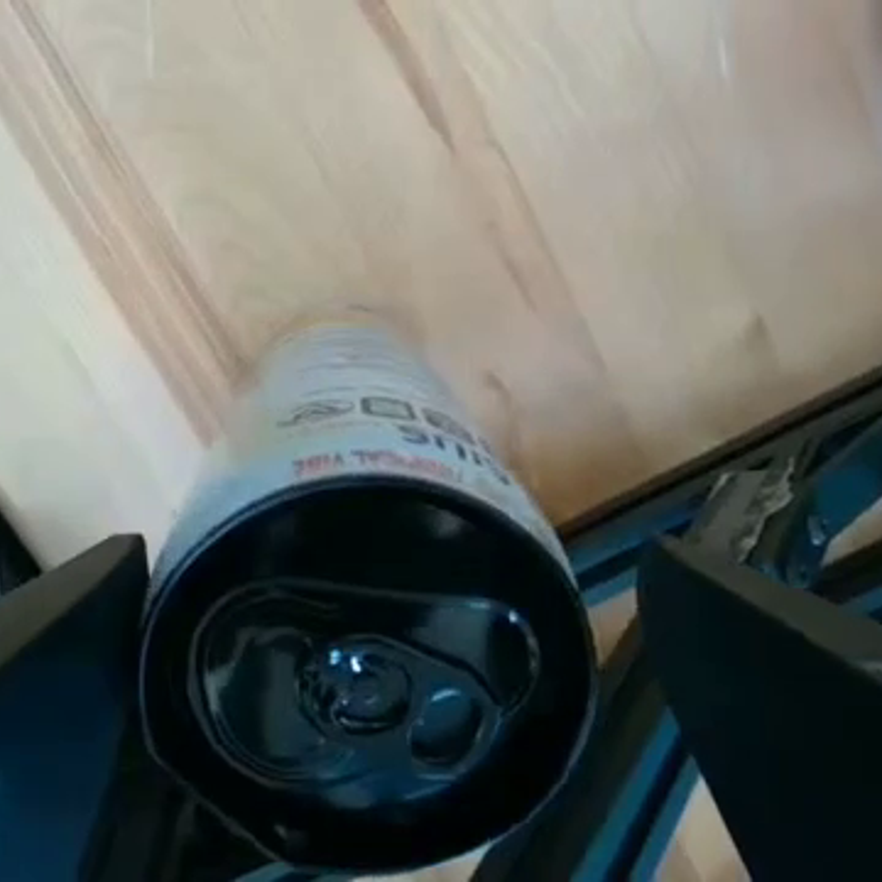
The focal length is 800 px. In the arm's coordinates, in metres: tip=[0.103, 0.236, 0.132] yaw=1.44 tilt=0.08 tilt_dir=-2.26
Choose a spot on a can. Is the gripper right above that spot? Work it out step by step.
Can: at (368, 694)
Where the gripper would land: (410, 579)
Offset right in the picture ≈ -0.004 m
Offset up in the picture ≈ -0.006 m
Picture right, in the arm's axes = (cos(yaw), sin(yaw)) = (cos(1.44), sin(1.44)) = (0.130, 0.991)
Picture up, in the arm's axes = (-sin(yaw), cos(yaw)) = (-0.991, 0.130)
Move = offset right · picture right + offset up · picture up = -0.004 · (0.130, 0.991) + (-0.006) · (-0.991, 0.130) = (0.005, -0.005) m
Target = tip + move = (0.103, 0.236) + (0.005, -0.005) = (0.108, 0.231) m
Length of the move = √(0.005² + (-0.005)²) = 0.007 m
Lined up (within 0.02 m)? 0.007 < 0.02, so yes
